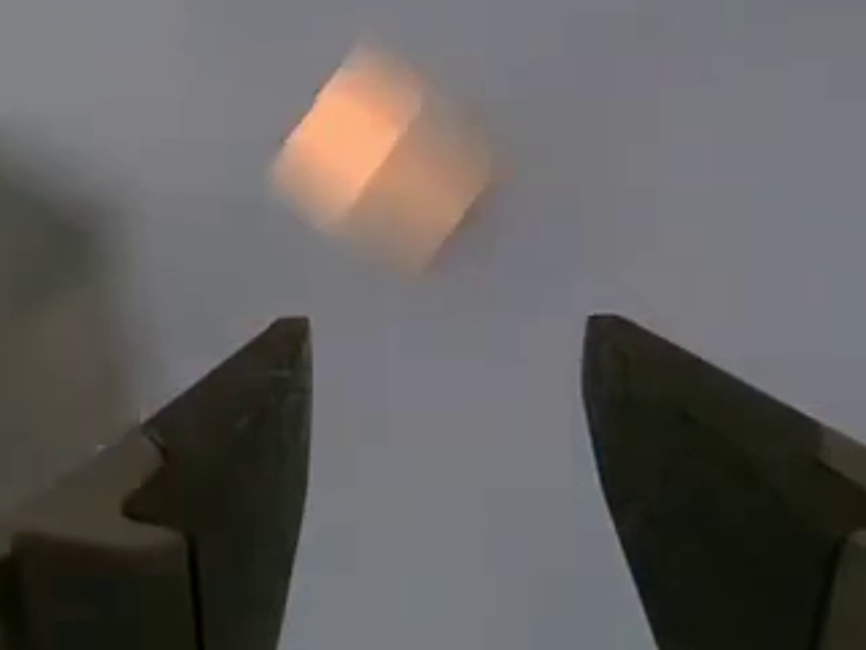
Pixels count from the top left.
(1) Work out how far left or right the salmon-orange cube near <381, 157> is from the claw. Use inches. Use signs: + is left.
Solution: 0.2
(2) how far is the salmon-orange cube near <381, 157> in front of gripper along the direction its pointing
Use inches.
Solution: 4.7
